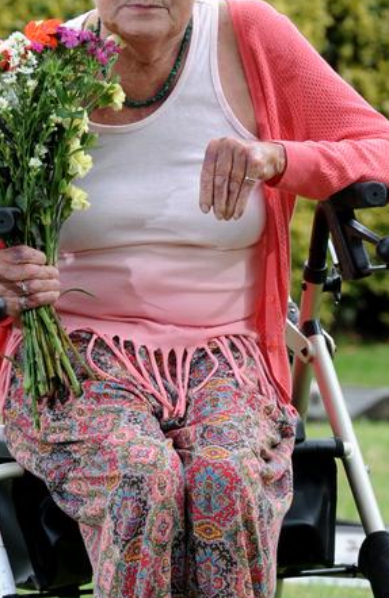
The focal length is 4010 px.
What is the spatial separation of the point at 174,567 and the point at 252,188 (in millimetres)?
894

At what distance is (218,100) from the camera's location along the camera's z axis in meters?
7.88

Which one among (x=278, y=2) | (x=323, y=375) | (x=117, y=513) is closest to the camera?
(x=117, y=513)

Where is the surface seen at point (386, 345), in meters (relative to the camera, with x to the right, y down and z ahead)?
(1.31, 0.32, 27.33)

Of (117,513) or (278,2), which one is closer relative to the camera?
(117,513)

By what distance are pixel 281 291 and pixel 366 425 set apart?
12.2 metres

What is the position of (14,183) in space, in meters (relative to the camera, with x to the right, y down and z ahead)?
(-0.32, -0.21, 7.12)

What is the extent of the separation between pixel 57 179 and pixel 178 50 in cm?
87

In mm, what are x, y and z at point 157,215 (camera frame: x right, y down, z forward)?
(-70, -160, 7699)

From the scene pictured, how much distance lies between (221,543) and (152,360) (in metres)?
0.71

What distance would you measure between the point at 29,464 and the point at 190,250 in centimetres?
66

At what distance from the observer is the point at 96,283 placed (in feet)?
25.4

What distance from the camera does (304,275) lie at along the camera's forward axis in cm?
827

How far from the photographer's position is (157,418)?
7337 millimetres

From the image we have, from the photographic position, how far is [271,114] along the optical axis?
788cm

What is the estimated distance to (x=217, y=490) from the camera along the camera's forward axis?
271 inches

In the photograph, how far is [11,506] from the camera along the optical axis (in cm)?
737

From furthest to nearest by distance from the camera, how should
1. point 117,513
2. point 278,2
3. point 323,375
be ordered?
point 278,2, point 323,375, point 117,513

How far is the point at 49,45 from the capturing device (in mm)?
7183

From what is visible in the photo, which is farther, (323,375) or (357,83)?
(357,83)

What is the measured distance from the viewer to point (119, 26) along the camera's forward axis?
7729 millimetres

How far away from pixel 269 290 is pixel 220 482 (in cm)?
103

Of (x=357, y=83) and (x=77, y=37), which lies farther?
(x=357, y=83)
